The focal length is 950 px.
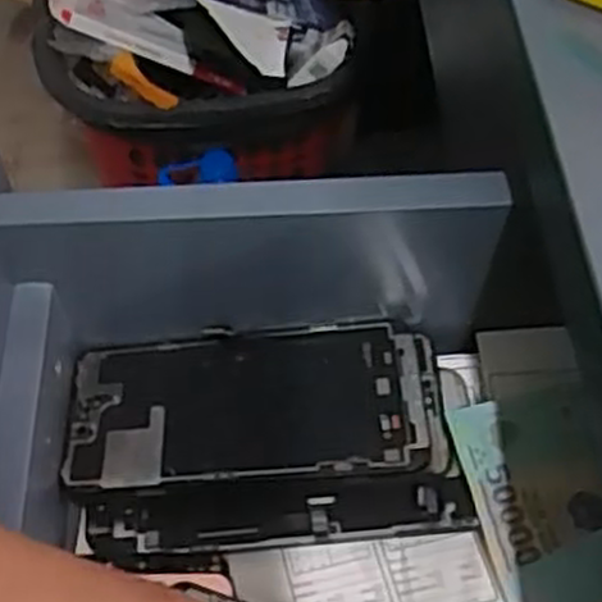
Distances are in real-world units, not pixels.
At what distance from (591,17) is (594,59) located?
2.1 cm

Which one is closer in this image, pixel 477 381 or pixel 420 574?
pixel 420 574

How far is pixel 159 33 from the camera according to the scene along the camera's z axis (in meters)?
0.837

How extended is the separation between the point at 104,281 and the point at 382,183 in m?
0.128

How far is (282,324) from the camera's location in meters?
0.441

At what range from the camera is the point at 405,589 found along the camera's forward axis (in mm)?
396

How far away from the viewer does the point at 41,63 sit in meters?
0.849

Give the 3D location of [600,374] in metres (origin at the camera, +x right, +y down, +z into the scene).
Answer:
(0.122, 0.029, 0.413)

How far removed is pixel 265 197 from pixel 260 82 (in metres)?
0.483

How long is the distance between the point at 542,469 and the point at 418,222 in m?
0.115

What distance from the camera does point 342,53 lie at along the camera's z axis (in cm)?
83.6

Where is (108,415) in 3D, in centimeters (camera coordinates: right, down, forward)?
(-8.7, 5.1, 42.8)

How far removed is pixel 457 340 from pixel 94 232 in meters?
0.178

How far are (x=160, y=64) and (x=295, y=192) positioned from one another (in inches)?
19.87

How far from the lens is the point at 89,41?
816 mm

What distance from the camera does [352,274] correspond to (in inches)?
16.33

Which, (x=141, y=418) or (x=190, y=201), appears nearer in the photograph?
(x=190, y=201)

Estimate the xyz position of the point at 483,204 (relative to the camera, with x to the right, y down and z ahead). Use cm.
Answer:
(7.0, -3.8, 37.5)

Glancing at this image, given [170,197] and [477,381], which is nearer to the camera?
[170,197]

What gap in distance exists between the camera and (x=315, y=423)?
17.77 inches

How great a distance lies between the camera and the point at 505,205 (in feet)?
1.234
